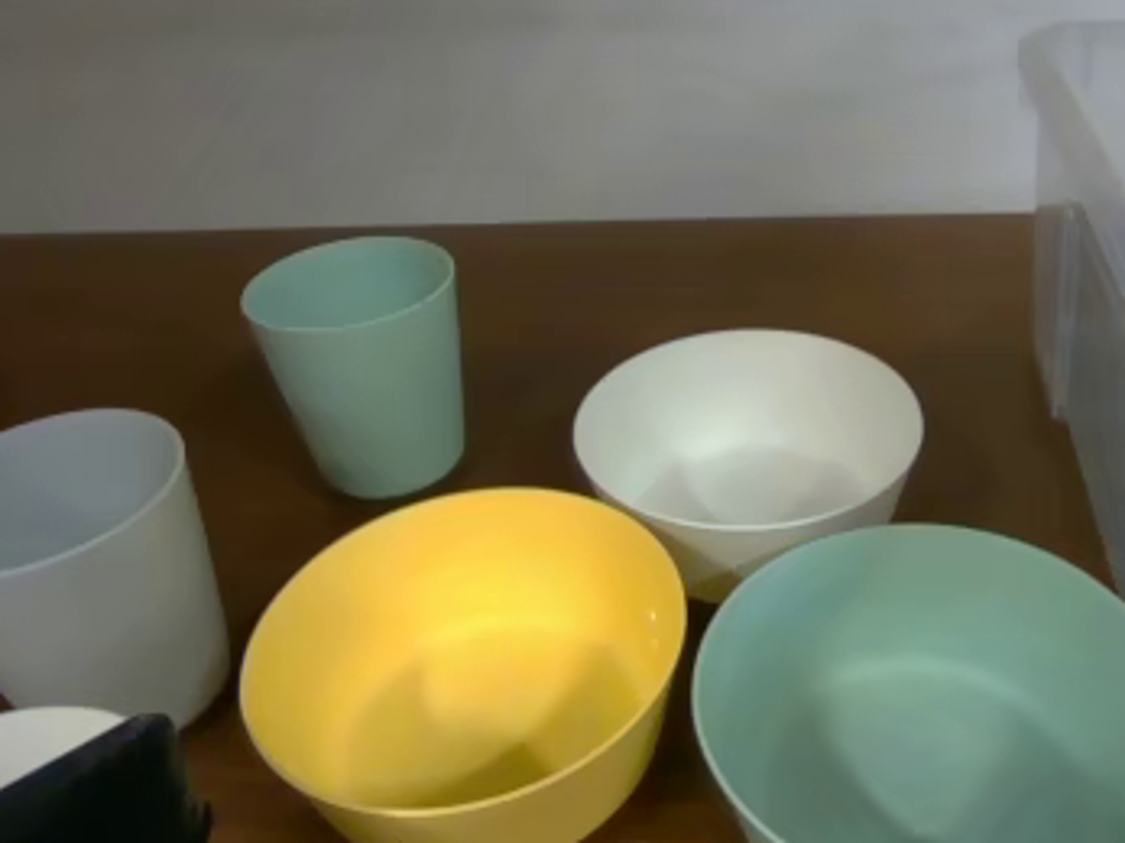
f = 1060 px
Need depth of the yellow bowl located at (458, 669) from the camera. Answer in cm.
The yellow bowl located at (458, 669) sits about 31.0 centimetres away.
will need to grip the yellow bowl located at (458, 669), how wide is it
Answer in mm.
Maybe 106 millimetres.
